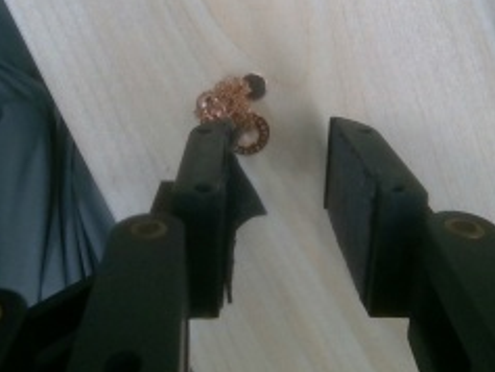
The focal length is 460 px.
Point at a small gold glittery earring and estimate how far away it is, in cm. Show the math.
Pixel: (222, 103)
Opposite edges: (199, 118), (256, 113)
Size in the image = √((256 − 199)² + (118 − 113)²) = 57 px
Physical size ≈ 1.5 cm
Depth = focal length × physical size / size in the image = 460 × 1.5 / 57 = 12.1 cm
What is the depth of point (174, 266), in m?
0.061
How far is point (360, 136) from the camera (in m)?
0.088
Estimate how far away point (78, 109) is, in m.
0.124
